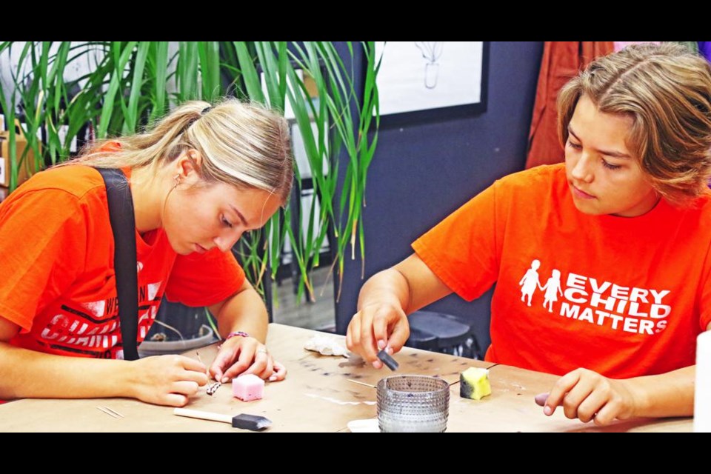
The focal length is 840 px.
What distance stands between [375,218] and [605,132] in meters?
1.63

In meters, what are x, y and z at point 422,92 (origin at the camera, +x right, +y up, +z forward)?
(0.25, 0.54, 3.12)

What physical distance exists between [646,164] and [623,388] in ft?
1.47

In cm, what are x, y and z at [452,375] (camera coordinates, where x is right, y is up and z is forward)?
(18, -26, 159)

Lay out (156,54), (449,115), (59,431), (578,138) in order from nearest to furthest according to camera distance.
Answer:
(59,431)
(578,138)
(156,54)
(449,115)

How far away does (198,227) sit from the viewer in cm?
156

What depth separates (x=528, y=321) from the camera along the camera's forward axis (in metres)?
1.76

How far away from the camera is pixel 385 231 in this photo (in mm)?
3178

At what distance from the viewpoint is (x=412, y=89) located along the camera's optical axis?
121 inches

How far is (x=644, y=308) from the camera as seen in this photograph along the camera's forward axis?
1645 mm

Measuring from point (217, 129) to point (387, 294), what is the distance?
469 millimetres

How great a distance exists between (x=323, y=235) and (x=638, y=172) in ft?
3.22

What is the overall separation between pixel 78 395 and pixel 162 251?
1.20ft

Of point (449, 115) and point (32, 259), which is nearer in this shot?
point (32, 259)

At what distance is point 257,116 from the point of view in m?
1.61

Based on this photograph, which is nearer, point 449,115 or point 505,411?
point 505,411

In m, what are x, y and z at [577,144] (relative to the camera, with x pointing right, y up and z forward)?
(0.42, 0.18, 1.59)

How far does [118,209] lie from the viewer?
1526 mm

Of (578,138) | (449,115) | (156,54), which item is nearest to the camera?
(578,138)

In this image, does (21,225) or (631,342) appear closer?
(21,225)

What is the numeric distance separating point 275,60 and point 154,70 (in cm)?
32

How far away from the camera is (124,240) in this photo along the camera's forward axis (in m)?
1.54

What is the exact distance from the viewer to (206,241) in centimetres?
158
